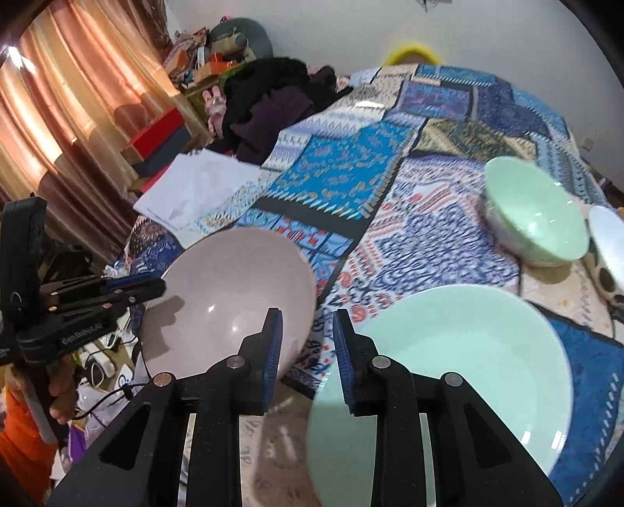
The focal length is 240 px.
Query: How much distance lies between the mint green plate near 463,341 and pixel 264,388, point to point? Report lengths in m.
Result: 0.142
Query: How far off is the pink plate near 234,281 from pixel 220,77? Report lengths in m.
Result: 1.426
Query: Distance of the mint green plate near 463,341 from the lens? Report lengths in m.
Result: 0.136
